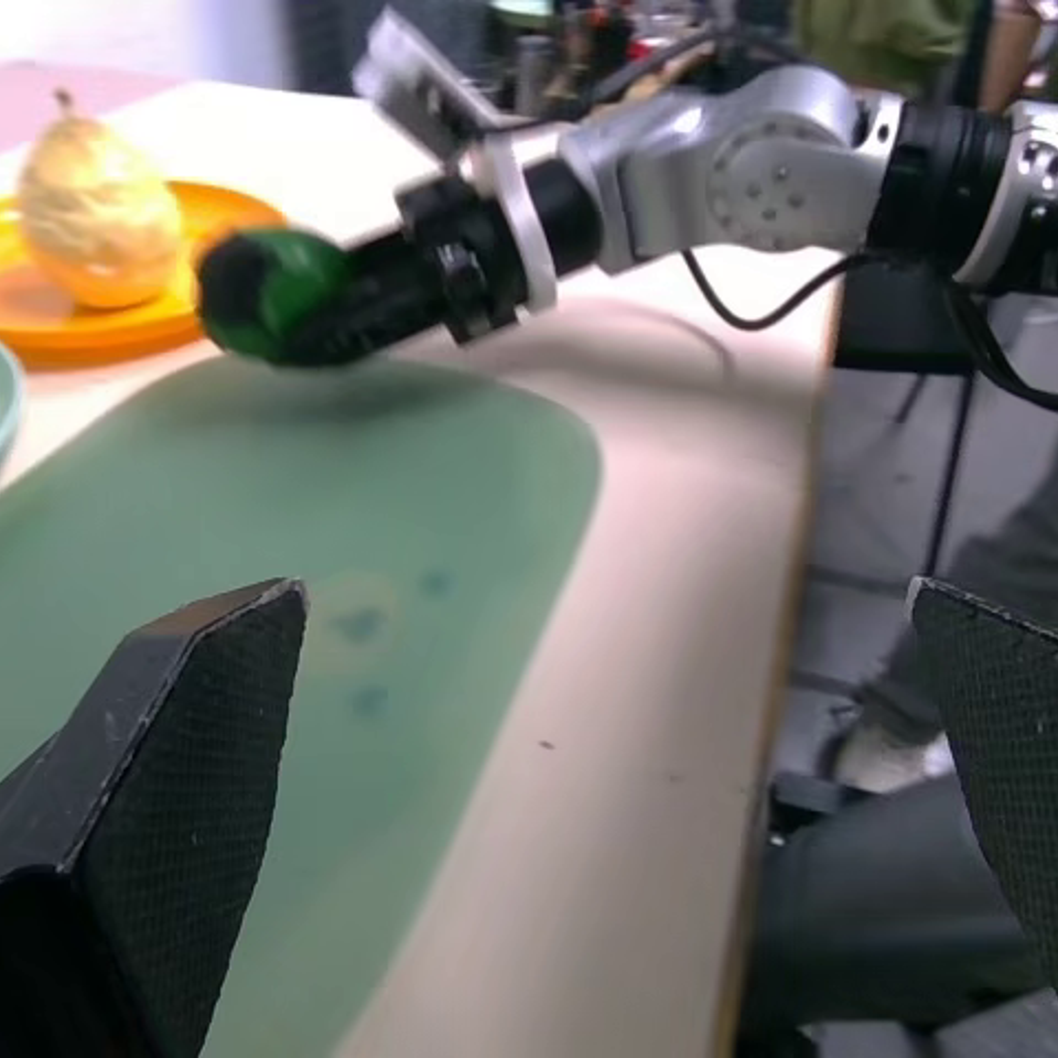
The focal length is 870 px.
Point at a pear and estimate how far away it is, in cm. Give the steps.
Location: (100, 214)
Edge pixels: (46, 271), (141, 152)
Size in pixels = √((141 − 46)² + (271 − 152)²) = 152 px
Actual size ≈ 7.1 cm
Depth = focal length × actual size ÷ size in pixels = 870 × 7.1 ÷ 152 = 40.6 cm
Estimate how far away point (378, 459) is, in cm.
33.8
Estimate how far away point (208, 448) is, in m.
0.34
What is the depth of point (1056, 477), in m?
0.85
